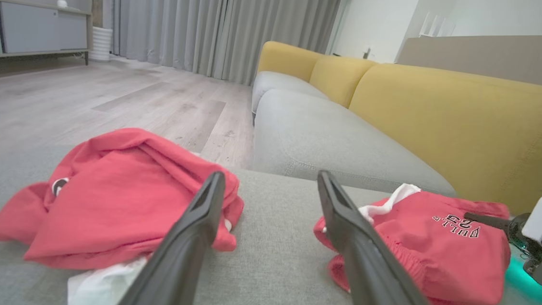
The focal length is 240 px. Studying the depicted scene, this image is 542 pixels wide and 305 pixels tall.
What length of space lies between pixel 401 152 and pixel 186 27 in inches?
130.89

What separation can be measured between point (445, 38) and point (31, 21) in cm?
271.0

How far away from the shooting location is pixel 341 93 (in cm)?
171.3

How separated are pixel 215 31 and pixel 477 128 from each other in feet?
10.761

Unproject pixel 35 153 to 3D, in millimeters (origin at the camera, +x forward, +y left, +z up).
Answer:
(302, 319, -1)

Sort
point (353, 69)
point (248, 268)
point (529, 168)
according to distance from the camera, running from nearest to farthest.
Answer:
1. point (248, 268)
2. point (529, 168)
3. point (353, 69)

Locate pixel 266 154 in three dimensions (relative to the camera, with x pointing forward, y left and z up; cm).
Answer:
(73.3, 1.4, -0.6)

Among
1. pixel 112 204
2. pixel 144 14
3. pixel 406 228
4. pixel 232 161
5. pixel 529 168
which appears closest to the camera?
pixel 112 204

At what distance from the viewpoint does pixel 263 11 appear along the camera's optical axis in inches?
124.84

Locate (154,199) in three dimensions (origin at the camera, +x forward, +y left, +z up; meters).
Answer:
(0.195, 0.098, -0.040)

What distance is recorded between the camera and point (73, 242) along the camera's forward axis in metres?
0.147

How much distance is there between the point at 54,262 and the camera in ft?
0.484

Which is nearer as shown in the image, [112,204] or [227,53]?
[112,204]

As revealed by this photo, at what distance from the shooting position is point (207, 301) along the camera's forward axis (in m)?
0.170

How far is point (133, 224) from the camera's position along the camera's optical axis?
0.166m

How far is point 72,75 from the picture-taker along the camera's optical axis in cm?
188.6

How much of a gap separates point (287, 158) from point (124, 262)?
48.3 centimetres

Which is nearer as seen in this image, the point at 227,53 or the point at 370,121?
the point at 370,121

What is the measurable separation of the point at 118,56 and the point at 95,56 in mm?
763

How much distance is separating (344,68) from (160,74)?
208.5 cm

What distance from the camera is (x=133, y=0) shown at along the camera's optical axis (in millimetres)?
2979

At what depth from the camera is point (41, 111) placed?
1.199 m

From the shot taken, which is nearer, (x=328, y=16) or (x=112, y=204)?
(x=112, y=204)
